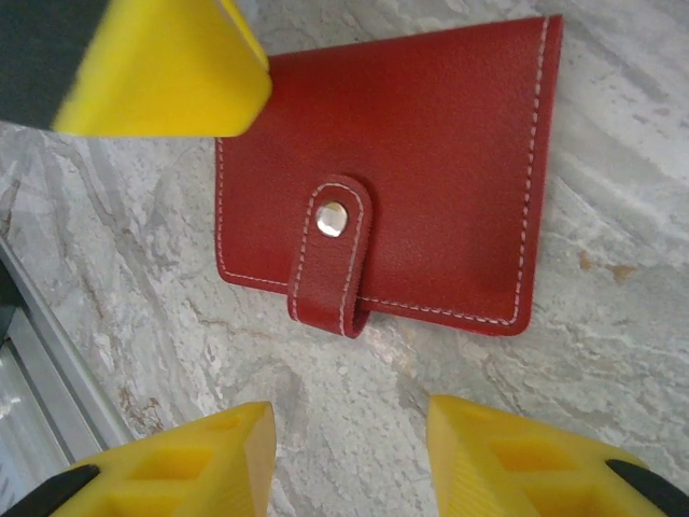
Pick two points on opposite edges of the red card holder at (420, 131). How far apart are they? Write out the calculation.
True span ≈ 7.2 cm
Edges: (389, 40), (389, 312)
Apparent span = 312 - 40 = 272 px
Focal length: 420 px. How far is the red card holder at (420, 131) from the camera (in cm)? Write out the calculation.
Distance = focal length × true span / apparent span = 420 × 7.2 / 272 = 11.1 cm
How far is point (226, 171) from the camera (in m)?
0.140
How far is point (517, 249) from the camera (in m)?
0.098
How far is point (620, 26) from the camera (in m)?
0.098
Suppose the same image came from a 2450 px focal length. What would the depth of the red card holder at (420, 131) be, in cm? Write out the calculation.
Distance = focal length × true span / apparent span = 2450 × 7.2 / 272 = 64.9 cm
